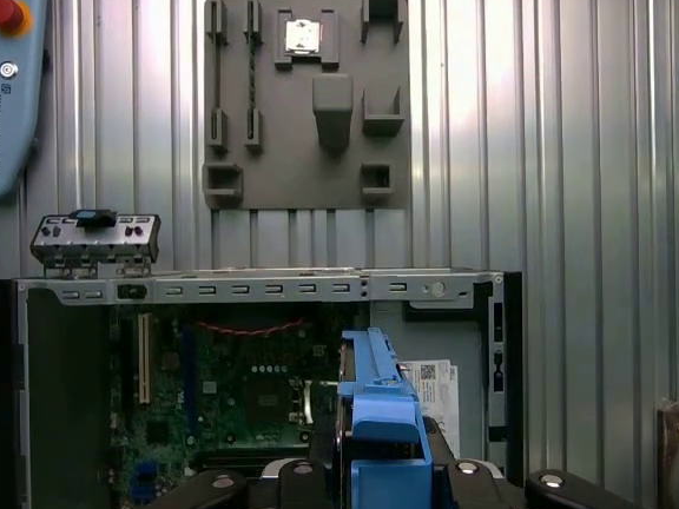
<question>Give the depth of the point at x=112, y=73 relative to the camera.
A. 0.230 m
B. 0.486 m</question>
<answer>B</answer>
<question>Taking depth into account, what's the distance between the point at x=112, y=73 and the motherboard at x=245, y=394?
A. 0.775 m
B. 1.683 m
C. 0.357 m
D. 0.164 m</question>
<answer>C</answer>
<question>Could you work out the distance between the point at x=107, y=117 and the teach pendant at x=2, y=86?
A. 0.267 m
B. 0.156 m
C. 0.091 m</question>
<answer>C</answer>
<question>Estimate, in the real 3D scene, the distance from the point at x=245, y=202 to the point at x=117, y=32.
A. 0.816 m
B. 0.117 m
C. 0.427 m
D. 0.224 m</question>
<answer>D</answer>
